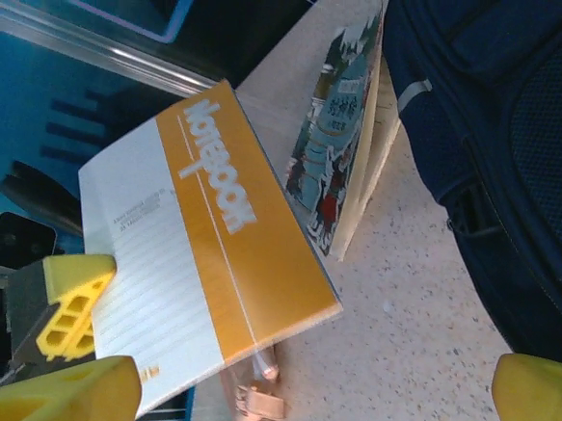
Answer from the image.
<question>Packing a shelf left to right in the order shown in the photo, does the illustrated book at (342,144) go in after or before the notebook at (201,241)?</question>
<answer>after</answer>
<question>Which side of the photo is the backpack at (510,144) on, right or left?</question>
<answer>right</answer>
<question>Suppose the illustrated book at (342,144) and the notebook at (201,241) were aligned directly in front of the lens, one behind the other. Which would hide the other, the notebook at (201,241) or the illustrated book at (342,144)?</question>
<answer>the notebook</answer>
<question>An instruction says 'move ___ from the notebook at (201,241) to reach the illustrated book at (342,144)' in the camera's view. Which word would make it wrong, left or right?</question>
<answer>left</answer>
